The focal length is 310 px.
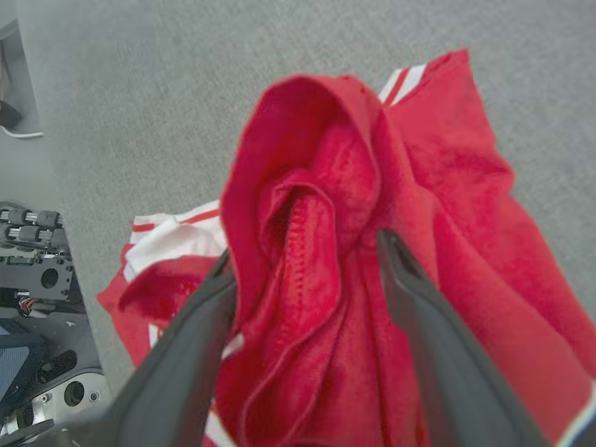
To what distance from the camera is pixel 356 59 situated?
0.152 meters

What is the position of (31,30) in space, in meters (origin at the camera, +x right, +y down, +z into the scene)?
(-0.207, -0.150, 0.231)

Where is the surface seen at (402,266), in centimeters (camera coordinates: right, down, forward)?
(3.1, 1.2, 8.7)

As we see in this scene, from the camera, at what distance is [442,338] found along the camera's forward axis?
0.067 meters

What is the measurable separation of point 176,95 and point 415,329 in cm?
17.3

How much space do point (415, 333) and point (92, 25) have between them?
10.79 inches

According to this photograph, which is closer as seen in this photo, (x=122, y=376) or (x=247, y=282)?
(x=247, y=282)

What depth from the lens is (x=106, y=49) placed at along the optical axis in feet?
0.653

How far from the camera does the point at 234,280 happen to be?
0.086 meters

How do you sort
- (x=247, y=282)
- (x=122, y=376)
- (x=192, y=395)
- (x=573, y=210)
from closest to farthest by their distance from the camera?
(x=192, y=395) < (x=247, y=282) < (x=573, y=210) < (x=122, y=376)

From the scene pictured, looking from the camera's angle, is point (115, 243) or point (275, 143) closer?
point (275, 143)

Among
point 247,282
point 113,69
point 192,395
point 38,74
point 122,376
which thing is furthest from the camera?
point 38,74

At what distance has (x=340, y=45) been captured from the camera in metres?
0.155

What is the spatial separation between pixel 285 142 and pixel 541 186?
0.108m

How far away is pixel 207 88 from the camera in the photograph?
0.170 metres

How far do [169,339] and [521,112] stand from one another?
0.161 meters

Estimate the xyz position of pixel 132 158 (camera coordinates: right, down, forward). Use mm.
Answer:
(-94, -37, 174)

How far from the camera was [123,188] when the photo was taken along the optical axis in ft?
0.566

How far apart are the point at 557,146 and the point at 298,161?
11.3cm

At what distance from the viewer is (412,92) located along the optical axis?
11.9 centimetres

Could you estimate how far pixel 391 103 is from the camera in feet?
0.413

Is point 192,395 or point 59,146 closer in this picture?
point 192,395

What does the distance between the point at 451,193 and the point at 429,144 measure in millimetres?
20
